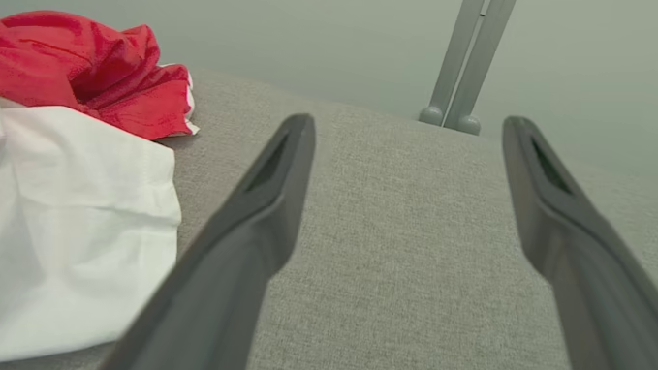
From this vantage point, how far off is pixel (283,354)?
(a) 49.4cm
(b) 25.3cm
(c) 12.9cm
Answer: (b) 25.3cm
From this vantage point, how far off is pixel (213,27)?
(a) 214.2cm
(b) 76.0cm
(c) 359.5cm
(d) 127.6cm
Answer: (b) 76.0cm
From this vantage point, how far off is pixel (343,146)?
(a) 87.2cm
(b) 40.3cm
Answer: (b) 40.3cm
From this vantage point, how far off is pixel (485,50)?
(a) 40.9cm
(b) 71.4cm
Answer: (b) 71.4cm
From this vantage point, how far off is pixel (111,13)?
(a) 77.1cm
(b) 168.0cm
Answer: (a) 77.1cm
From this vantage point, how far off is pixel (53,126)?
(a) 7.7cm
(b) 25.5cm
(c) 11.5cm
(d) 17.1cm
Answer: (b) 25.5cm
